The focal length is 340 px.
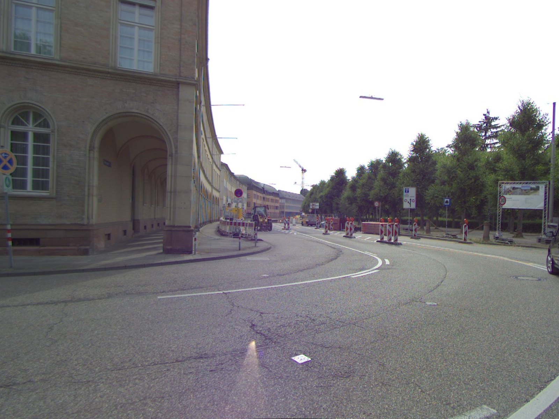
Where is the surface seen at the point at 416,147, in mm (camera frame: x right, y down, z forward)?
(16415, -7144, 40512)

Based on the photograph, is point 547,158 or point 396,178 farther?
point 396,178

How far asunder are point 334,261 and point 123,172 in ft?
37.6

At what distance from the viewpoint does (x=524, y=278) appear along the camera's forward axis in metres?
8.32

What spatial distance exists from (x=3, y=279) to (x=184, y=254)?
16.2 feet

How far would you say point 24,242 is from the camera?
11275 mm

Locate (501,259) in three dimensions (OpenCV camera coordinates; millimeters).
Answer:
(7945, 1738, 11953)

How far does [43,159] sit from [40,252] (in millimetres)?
3059

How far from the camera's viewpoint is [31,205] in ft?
36.8

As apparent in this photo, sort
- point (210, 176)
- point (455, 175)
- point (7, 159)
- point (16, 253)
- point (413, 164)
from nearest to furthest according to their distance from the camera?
point (7, 159) → point (16, 253) → point (455, 175) → point (413, 164) → point (210, 176)

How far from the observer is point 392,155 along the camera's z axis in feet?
155

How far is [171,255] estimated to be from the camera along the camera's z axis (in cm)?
1125

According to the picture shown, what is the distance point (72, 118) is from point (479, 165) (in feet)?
111

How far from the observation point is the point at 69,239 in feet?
37.4

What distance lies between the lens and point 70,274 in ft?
27.1

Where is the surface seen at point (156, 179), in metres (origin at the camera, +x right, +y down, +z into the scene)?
(-10.24, -2.40, 29.29)

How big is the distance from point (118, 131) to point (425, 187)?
29.9 m

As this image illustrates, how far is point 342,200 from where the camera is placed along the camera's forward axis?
223ft

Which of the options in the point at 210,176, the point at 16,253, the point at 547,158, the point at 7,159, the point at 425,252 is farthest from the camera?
the point at 210,176

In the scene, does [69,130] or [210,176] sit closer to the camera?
[69,130]

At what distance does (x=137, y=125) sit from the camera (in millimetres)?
14901

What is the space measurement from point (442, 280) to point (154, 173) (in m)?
23.9

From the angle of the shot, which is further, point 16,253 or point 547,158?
point 547,158
